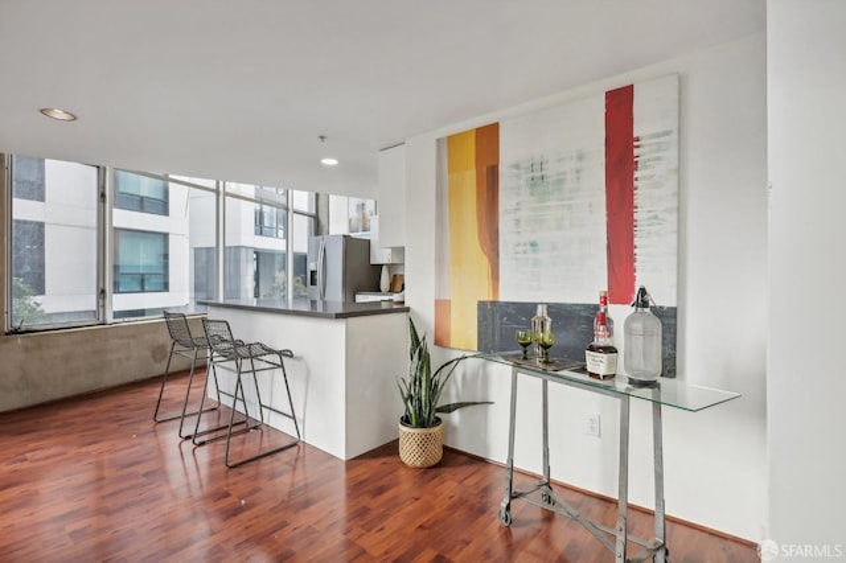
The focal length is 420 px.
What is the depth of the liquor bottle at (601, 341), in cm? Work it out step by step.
Opposite edges: (602, 290), (602, 379)
True span ≈ 37.8 cm
Span in pixels = 379 - 290 = 89 px
Distance from the camera = focal length × true span / span in pixels = 420 × 37.8 / 89 = 178.4 cm
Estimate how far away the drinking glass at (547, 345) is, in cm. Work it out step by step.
Opposite edges: (544, 332), (548, 363)
True span ≈ 15.3 cm
Span in pixels = √((548 - 544)² + (363 - 332)²) = 31 px
Distance from the camera = focal length × true span / span in pixels = 420 × 15.3 / 31 = 207.3 cm
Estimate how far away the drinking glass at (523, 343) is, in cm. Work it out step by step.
Opposite edges: (522, 329), (526, 359)
True span ≈ 15.3 cm
Span in pixels = √((526 - 522)² + (359 - 329)²) = 30 px
Distance from the camera = focal length × true span / span in pixels = 420 × 15.3 / 30 = 214.2 cm
